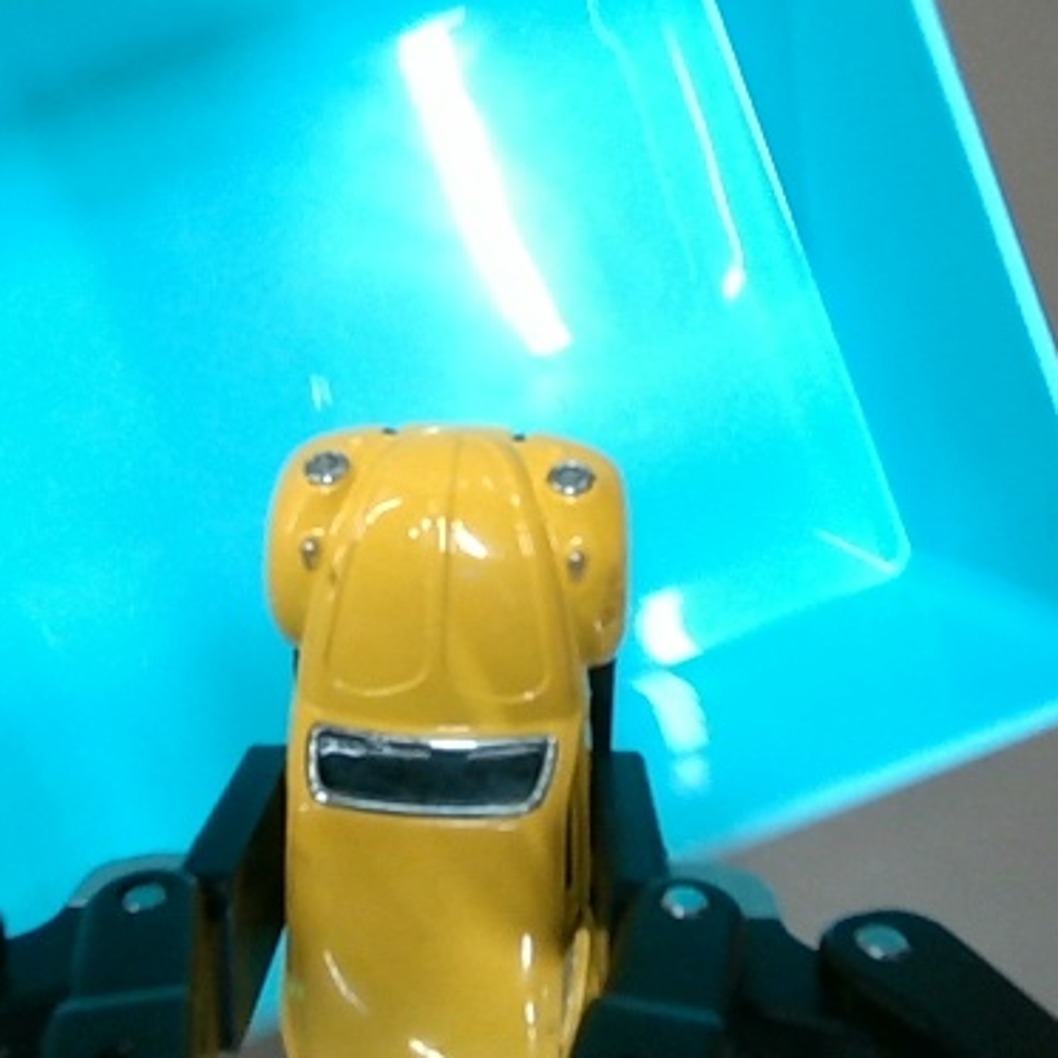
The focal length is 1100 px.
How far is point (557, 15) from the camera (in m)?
0.320
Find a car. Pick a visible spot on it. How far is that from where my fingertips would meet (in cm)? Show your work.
Where the fingertips would meet: at (442, 850), depth ≈ 16.4 cm
Car: at (449, 563), depth ≈ 13.5 cm
Forward = object depth − fingertip depth = 13.5 − 16.4 = -2.9 cm
Right of the fingertips ≈ 0.3 cm
Down from the fingertips ≈ -4.6 cm
Straight-line distance = √(forward² + right² + down²) = √((-2.9)² + 0.3² + (-4.6)²) = 5.4 cm
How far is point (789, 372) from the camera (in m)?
0.329
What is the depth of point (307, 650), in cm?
13.8
